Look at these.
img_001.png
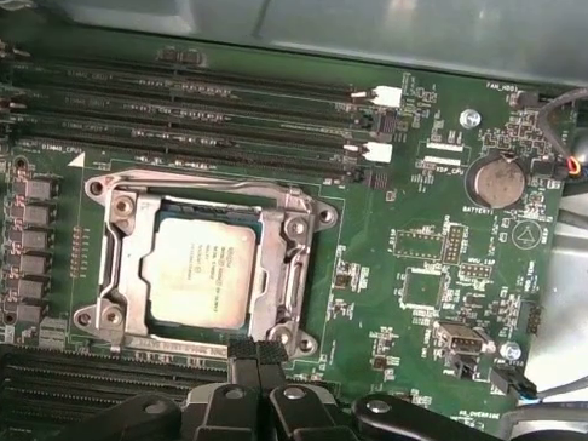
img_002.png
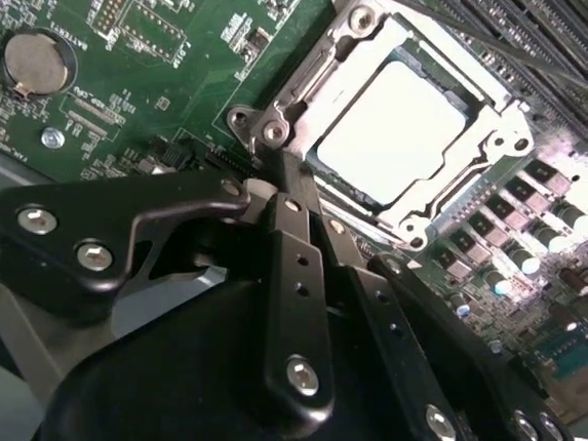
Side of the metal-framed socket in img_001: left.
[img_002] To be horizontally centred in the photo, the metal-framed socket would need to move left.
